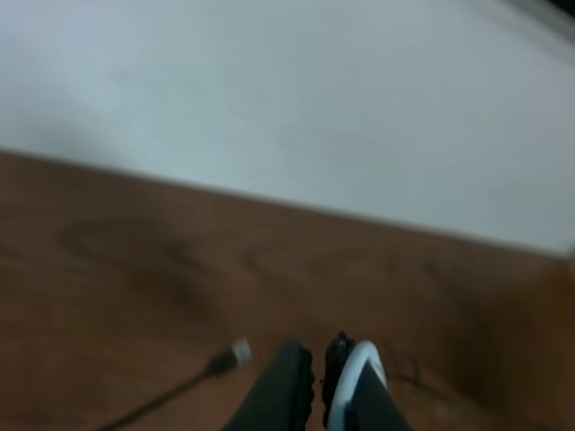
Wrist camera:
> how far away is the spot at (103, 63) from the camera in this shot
418 mm
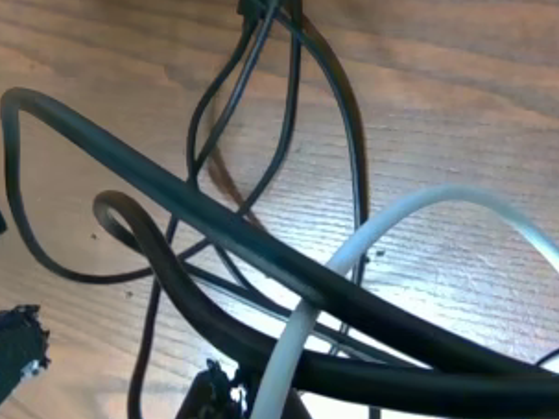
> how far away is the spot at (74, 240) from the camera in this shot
382 mm
